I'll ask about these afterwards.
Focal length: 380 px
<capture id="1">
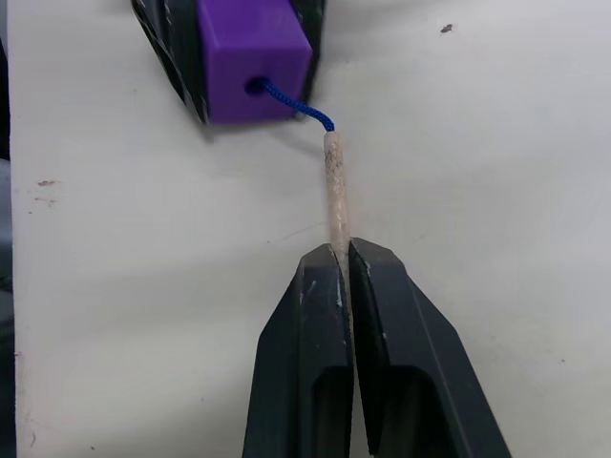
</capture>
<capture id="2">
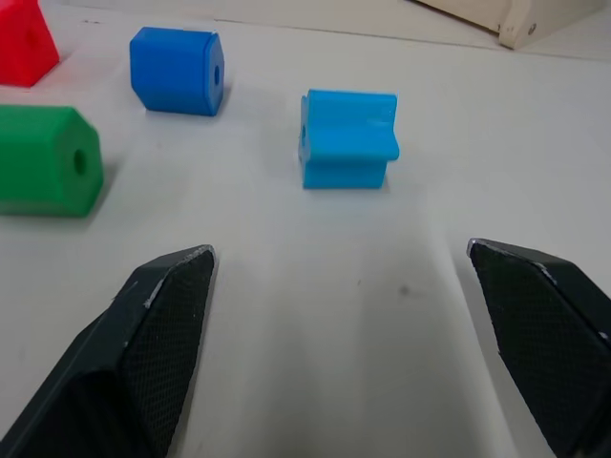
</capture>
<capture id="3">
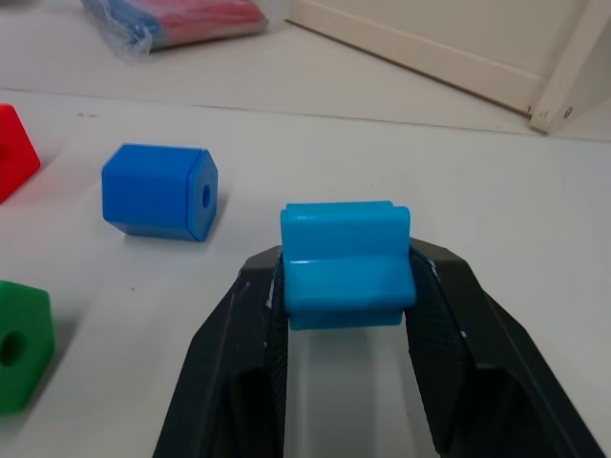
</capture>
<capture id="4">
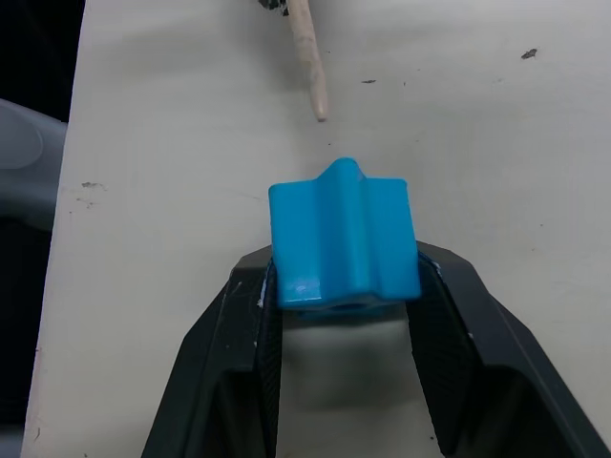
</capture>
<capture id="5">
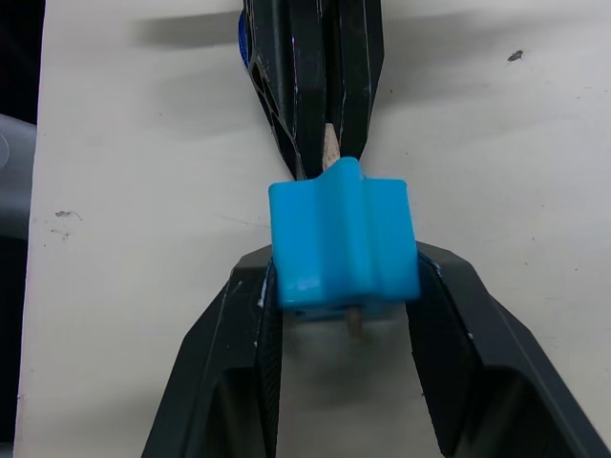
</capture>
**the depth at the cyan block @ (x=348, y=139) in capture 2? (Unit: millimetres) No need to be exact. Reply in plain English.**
From where the picture was taken, the cyan block @ (x=348, y=139) in capture 2 is about 125 millimeters away.

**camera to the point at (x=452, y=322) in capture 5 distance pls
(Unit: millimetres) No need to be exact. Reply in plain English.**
Along the camera's viewing axis, the point at (x=452, y=322) in capture 5 is 64 millimeters out.

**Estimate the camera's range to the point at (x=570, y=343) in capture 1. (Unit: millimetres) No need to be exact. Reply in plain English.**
The z-distance from the camera to the point at (x=570, y=343) in capture 1 is 103 millimeters.

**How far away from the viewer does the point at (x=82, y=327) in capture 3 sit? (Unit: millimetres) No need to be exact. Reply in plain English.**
In camera coordinates, the point at (x=82, y=327) in capture 3 has a depth of 110 millimeters.

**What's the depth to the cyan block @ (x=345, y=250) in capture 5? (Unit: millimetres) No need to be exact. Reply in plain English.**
By my estimate, the cyan block @ (x=345, y=250) in capture 5 is 73 millimeters from the camera.

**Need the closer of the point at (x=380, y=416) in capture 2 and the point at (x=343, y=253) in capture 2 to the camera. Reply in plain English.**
Comparing how far the point at (x=380, y=416) in capture 2 and the point at (x=343, y=253) in capture 2 are from the camera, the nearer is the point at (x=380, y=416) in capture 2.

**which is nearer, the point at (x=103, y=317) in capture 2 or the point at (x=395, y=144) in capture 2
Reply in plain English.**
Comparing the point at (x=103, y=317) in capture 2 and the point at (x=395, y=144) in capture 2, the smaller distance from the camera belongs to the point at (x=103, y=317) in capture 2.

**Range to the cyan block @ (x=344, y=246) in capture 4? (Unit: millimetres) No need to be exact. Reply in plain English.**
The photo places the cyan block @ (x=344, y=246) in capture 4 at a depth of 73 millimeters.

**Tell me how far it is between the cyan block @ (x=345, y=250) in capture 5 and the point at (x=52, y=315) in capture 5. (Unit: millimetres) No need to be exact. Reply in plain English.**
From the cyan block @ (x=345, y=250) in capture 5 to the point at (x=52, y=315) in capture 5 it is 82 millimeters.

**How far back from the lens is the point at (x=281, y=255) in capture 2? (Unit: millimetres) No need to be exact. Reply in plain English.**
The photo places the point at (x=281, y=255) in capture 2 at a depth of 115 millimeters.

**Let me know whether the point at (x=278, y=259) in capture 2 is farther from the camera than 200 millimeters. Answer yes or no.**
No

